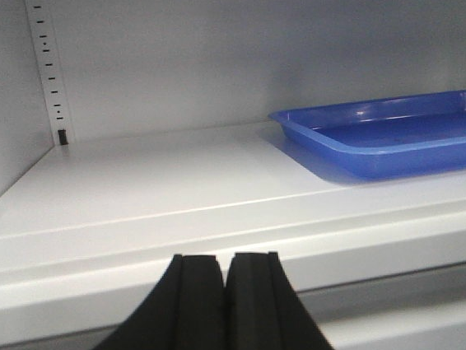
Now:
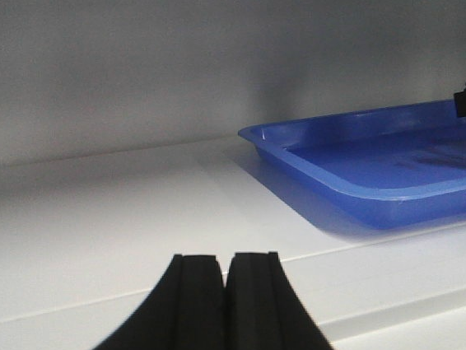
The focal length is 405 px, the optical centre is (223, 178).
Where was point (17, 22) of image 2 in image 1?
[95, 26]
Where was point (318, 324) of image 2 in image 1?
[311, 225]
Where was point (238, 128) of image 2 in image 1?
[269, 113]
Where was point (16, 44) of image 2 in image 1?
[93, 43]
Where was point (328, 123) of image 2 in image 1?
[345, 109]
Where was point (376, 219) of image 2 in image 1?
[364, 171]
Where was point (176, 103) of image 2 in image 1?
[218, 92]
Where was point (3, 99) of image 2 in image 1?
[82, 87]
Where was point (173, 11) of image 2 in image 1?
[217, 15]
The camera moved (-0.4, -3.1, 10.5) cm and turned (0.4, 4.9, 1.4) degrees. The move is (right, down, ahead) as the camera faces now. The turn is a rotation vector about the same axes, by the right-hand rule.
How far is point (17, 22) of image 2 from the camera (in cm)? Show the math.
In image 1: (95, 26)
Lens distortion: small
Corrected for the turn = (95, 26) rotated by (-0.4, -4.9, -1.4) degrees = (52, 28)
Parallax in x = 52 - 17 = 35 px
Pixels from centre = 52 - 223 = -171 px
Depth = (focal length * move right - pixels from centre * move ahead) / parallax = (405 * (-0.4) - (-171) * 10.5) / 35 = (-162 - (-1795.5)) / 35 = 1633.5 / 35 = 46.7 cm
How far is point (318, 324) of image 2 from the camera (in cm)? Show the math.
In image 1: (311, 225)
Lens distortion: small
Corrected for the turn = (311, 225) rotated by (-0.4, -4.9, -1.4) degrees = (276, 225)
Parallax in y = 225 - 324 = -99 px
Pixels from centre = 225 - 178 = 47 px
Depth = (focal length * move down - pixels from centre * move ahead) / parallax = (405 * (-3.1) - 47 * 10.5) / (-99) = (-1255.5 - 493.5) / (-99) = -1749 / (-99) = 17.7 cm
